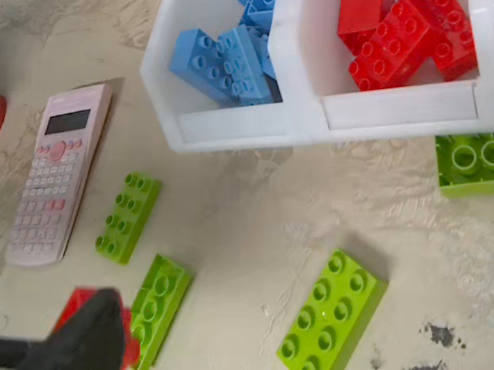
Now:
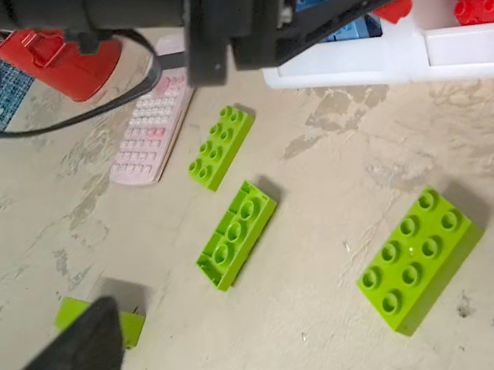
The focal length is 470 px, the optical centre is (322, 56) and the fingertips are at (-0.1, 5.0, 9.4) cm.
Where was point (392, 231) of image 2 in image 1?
[306, 295]
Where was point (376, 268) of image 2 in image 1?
[294, 336]
